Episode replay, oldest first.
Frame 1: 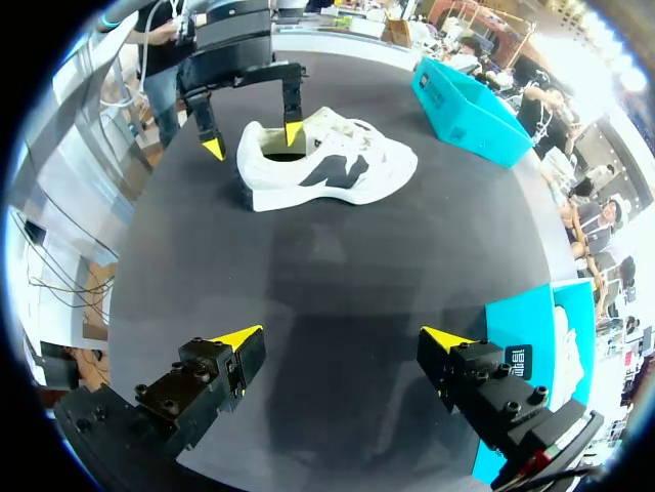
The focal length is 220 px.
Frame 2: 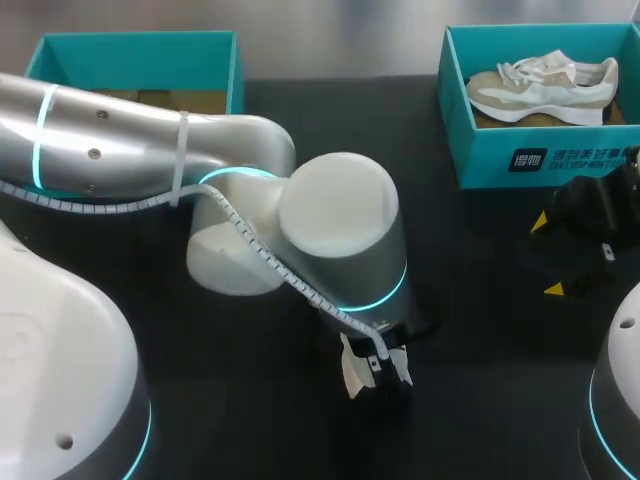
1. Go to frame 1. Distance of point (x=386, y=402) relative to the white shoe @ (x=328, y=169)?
~31.3 cm
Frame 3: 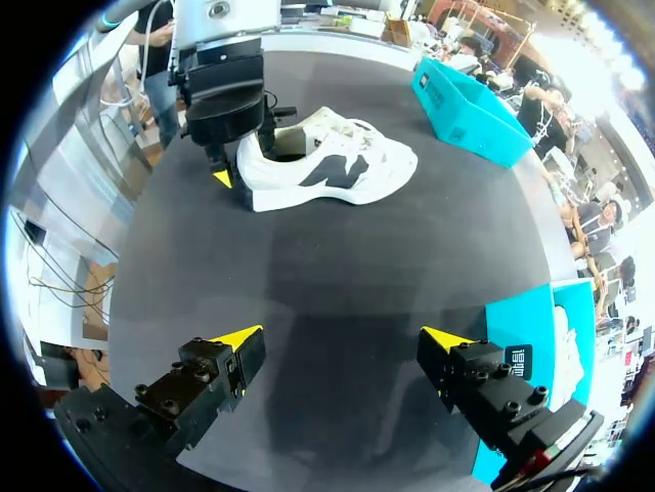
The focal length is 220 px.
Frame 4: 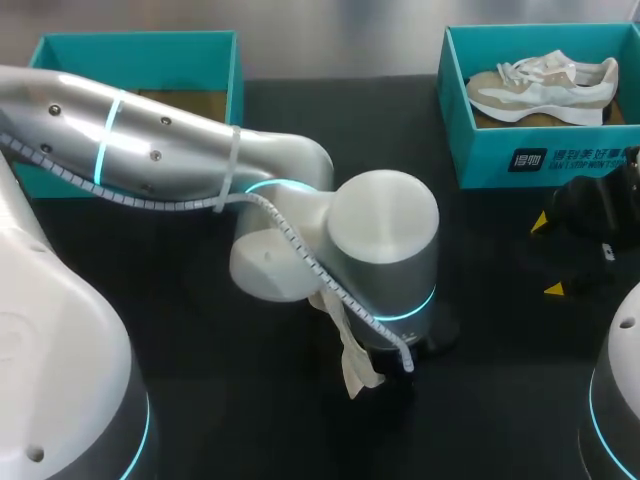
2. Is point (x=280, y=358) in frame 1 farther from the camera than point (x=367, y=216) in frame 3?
nope
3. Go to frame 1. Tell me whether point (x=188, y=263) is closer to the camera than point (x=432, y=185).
yep
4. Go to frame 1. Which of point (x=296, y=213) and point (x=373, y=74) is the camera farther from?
point (x=373, y=74)
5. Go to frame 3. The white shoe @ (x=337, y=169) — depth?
~26.2 cm
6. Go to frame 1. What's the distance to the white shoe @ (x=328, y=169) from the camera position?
~25.6 cm
